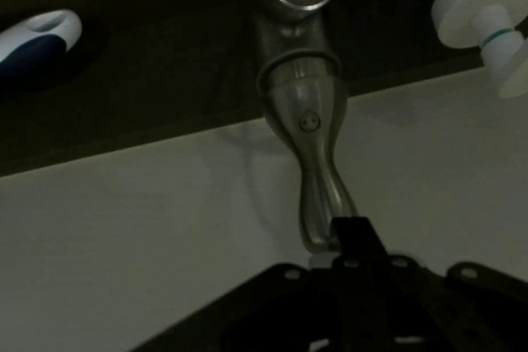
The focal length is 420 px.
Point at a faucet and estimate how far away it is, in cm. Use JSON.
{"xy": [301, 88], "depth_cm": 21.9}
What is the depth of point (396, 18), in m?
0.330
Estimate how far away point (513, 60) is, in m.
0.228
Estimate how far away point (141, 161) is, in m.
0.359
